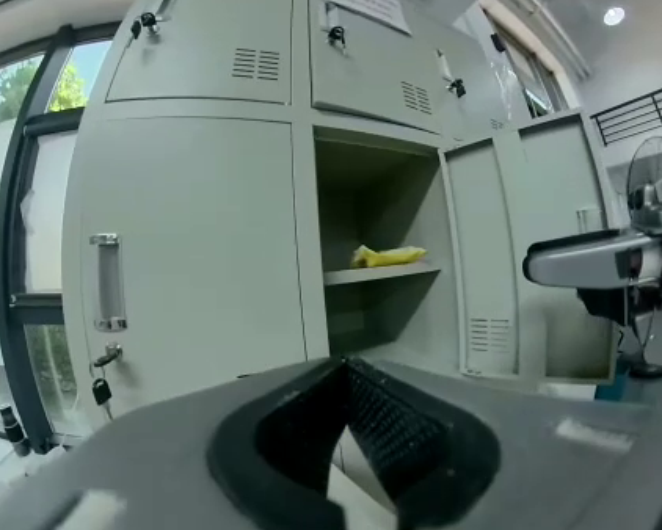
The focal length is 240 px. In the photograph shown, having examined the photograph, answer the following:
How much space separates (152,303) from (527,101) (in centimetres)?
375.4

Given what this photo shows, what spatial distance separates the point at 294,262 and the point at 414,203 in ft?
1.09

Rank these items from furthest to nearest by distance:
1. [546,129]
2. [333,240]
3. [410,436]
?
1. [333,240]
2. [546,129]
3. [410,436]

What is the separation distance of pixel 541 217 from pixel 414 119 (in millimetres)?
267

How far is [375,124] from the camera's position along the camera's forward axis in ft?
1.09

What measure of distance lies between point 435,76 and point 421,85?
7.3 centimetres

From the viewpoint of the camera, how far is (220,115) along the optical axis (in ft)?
0.83

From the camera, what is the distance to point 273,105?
0.28m

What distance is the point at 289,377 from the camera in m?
0.09

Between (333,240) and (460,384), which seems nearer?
(460,384)

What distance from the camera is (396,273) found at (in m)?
0.40

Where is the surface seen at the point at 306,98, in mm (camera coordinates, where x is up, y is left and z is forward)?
(240, 38, 293)

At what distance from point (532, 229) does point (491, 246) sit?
0.234 ft

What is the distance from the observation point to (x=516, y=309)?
317mm

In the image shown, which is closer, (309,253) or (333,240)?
(309,253)

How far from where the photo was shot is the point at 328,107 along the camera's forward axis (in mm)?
299

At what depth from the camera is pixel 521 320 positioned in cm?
30.9

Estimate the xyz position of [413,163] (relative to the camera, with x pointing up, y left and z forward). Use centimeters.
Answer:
(22.0, -18.0, 46.9)

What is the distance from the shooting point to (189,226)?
0.793ft

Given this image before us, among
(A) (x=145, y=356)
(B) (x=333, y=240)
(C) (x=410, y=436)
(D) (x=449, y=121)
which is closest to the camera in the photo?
(C) (x=410, y=436)

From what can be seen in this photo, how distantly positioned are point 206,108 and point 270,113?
0.09 meters

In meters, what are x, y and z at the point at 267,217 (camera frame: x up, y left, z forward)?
(0.056, 0.076, 0.273)

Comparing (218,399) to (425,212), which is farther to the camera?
(425,212)
